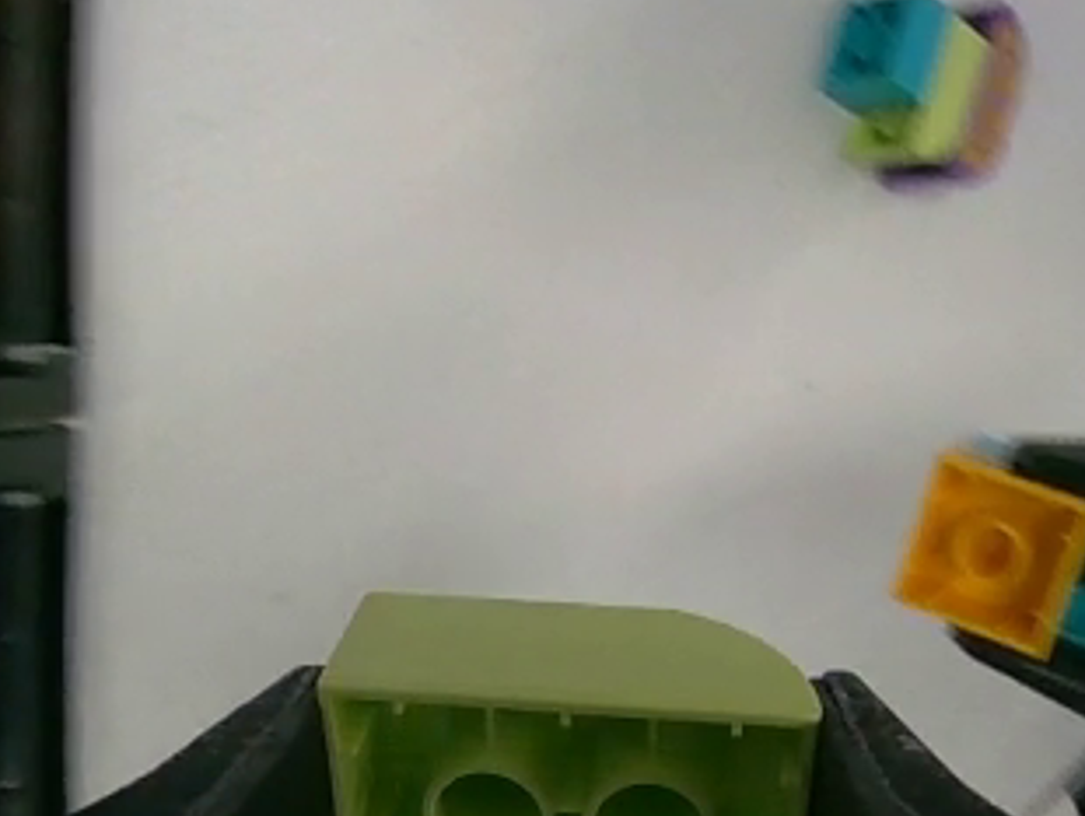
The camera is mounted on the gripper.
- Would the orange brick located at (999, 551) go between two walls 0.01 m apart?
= No
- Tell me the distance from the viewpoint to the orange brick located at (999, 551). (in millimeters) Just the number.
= 265
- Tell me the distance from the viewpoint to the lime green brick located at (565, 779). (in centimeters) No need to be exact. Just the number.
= 13
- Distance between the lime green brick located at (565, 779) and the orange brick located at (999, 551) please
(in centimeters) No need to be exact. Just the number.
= 15
